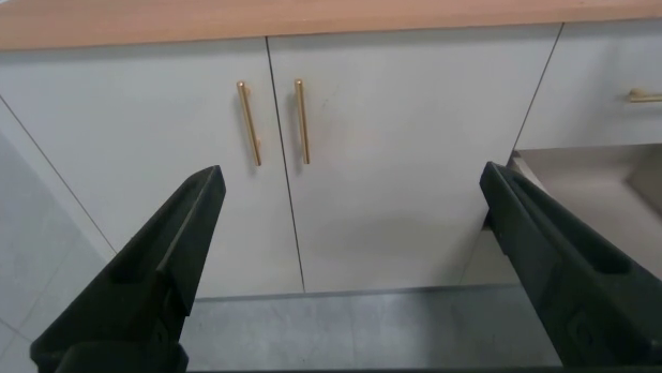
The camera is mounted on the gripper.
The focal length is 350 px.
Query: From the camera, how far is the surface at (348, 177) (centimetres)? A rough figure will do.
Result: 64 centimetres
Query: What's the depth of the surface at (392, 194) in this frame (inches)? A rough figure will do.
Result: 27 inches
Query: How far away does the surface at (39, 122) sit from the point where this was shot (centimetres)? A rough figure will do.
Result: 51 centimetres
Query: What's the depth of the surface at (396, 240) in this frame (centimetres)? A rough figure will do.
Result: 79 centimetres
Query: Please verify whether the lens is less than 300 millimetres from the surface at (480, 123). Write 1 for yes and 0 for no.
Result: 0
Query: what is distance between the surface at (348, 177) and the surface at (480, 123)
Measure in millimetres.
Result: 239 millimetres
